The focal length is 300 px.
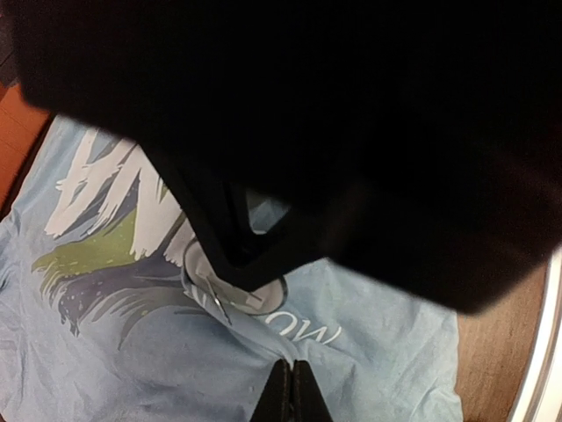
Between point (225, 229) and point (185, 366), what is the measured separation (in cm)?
9.3

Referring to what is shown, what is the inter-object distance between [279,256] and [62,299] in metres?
0.189

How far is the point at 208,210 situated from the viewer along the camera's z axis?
7.5 centimetres

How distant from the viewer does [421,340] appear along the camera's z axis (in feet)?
0.435

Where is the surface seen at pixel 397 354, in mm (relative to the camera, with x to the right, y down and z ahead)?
(56, 69, 134)

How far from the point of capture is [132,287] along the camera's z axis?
6.42 inches

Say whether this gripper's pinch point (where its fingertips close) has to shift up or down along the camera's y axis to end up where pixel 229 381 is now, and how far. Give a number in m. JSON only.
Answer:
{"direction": "down", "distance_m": 0.024}

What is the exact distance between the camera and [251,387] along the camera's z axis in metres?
0.121

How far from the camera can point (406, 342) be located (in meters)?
0.135

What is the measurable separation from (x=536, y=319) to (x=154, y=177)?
11.15 inches

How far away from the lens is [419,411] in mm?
117

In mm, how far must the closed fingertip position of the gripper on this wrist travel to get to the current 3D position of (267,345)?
38

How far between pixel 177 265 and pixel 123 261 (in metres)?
0.045

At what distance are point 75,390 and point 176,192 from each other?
192 millimetres

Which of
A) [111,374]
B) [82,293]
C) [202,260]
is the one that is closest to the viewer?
[202,260]

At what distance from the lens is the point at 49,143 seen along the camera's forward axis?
0.247 m

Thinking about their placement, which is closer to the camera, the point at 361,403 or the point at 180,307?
the point at 361,403

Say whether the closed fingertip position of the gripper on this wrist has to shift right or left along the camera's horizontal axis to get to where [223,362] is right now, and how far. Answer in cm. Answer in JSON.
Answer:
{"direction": "left", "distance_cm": 3.2}

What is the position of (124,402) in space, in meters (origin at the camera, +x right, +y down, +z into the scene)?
(-0.099, 0.110, 0.136)

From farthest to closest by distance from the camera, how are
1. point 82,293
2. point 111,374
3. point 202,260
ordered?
point 82,293, point 111,374, point 202,260

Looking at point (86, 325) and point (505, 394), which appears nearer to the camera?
point (505, 394)

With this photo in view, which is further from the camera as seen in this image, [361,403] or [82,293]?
[82,293]

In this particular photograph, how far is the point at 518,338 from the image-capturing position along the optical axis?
13.1cm

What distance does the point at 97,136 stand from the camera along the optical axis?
0.239m

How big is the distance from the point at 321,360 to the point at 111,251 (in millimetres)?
157

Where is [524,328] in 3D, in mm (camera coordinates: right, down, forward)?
(144, 66, 131)

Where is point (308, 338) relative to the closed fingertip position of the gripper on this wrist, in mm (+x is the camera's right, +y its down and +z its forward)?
(9, 6, 47)
